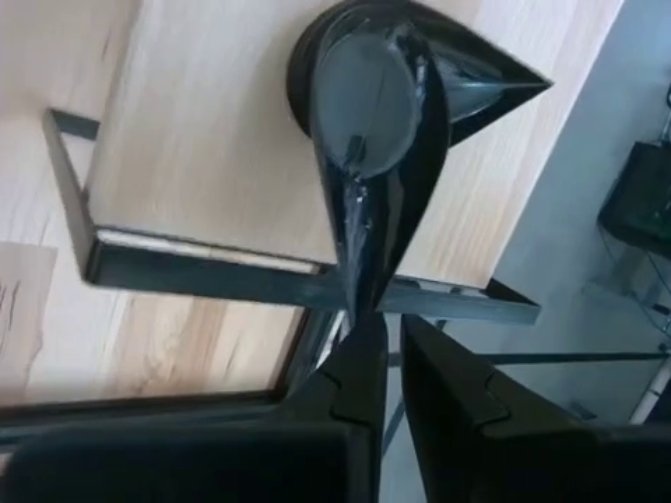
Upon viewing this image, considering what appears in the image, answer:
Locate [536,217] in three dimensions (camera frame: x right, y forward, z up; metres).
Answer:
(0.925, 2.063, 0.158)

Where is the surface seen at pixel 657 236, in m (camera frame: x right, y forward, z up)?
(1.609, 2.203, 0.073)

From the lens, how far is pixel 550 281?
7.722ft

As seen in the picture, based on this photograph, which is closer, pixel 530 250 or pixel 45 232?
pixel 45 232

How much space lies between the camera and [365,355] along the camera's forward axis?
0.08 meters

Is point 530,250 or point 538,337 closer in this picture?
point 530,250

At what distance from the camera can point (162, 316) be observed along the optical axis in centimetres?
32.2

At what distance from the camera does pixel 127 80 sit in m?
0.12

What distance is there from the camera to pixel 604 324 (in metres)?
3.00

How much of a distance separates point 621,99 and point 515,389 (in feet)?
8.20

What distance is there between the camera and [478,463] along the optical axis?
2.31 inches

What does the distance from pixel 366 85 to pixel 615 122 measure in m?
2.46

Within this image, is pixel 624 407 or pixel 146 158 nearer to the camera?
pixel 146 158

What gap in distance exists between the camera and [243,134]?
0.15 meters

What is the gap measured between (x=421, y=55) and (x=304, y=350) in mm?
298

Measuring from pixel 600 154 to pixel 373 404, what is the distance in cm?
249.7

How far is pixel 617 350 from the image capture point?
10.957 feet

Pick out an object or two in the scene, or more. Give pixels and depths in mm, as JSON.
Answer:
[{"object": "teardrop plate", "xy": [383, 97], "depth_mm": 128}]
